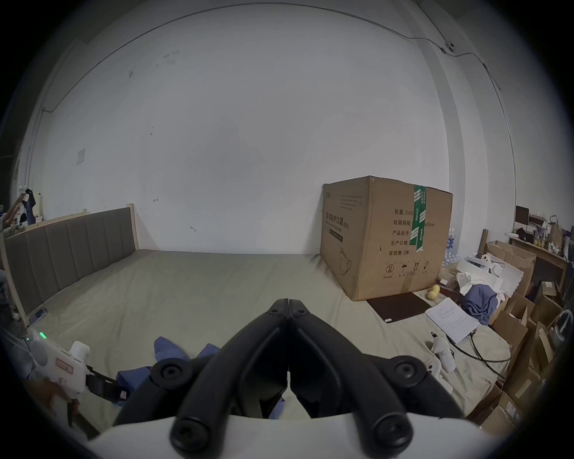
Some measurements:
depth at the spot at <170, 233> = 111.8 cm
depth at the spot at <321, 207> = 117.7 cm
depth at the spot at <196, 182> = 106.7 cm
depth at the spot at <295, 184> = 113.1 cm
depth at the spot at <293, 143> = 107.0 cm
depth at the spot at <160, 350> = 30.2 cm
